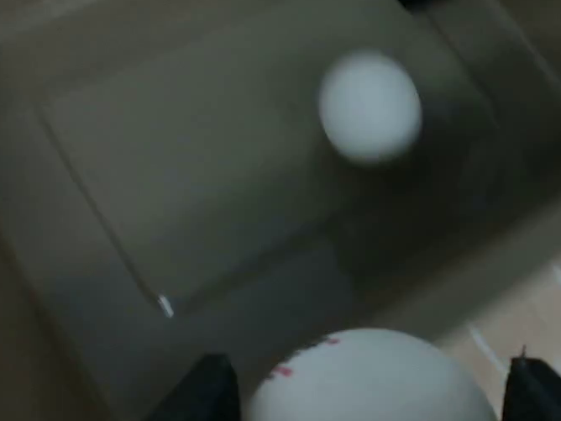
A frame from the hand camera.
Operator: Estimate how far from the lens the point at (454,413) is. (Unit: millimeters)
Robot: 102 mm.
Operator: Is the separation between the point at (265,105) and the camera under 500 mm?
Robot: yep
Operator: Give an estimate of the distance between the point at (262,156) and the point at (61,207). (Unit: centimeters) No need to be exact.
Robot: approx 8 cm
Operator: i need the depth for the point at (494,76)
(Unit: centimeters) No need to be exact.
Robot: 35 cm or so.
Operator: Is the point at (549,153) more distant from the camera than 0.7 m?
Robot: nope
